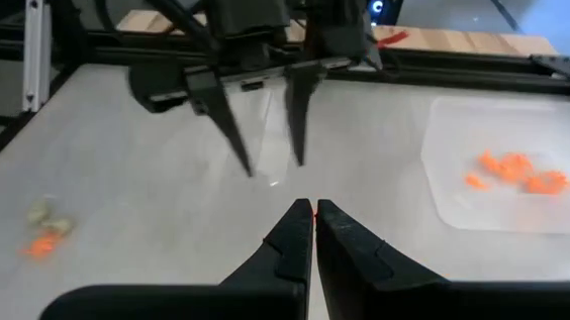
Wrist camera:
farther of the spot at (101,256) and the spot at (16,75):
The spot at (16,75)
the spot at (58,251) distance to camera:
288 mm
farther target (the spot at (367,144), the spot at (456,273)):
The spot at (367,144)
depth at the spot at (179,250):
292 mm
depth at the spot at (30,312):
254 mm
